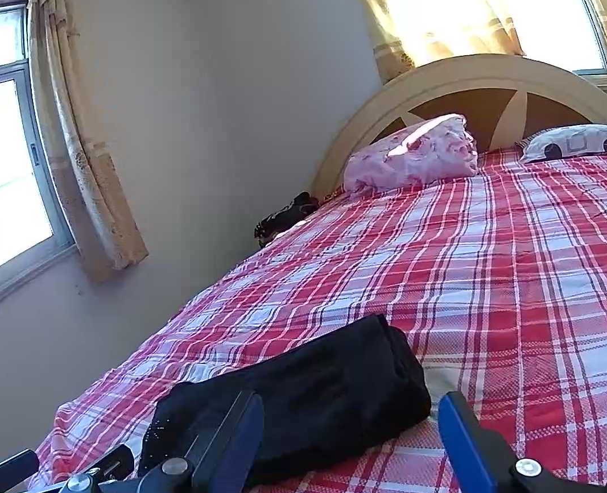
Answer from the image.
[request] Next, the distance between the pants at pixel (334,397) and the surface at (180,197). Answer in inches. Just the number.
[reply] 69.6
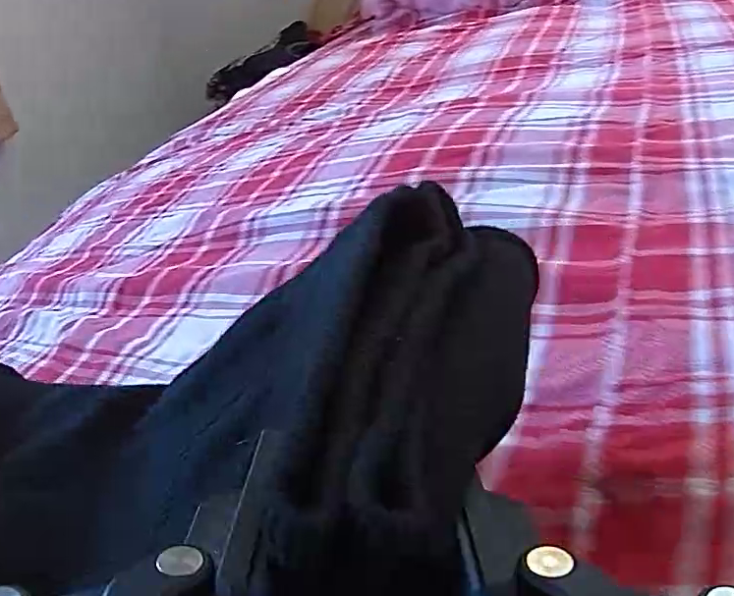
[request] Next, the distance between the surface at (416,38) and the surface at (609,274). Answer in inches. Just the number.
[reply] 36.1
